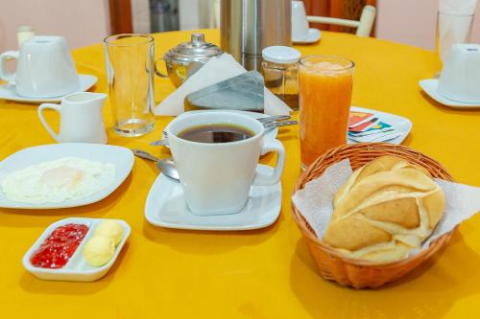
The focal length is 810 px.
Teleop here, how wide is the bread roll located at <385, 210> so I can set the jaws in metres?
0.115 metres
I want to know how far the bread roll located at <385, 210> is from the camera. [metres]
0.759 metres
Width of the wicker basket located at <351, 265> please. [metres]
0.148 metres
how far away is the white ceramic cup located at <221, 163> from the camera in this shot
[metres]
0.841 metres
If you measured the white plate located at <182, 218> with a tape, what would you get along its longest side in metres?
0.149 metres
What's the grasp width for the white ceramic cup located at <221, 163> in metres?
0.108 metres
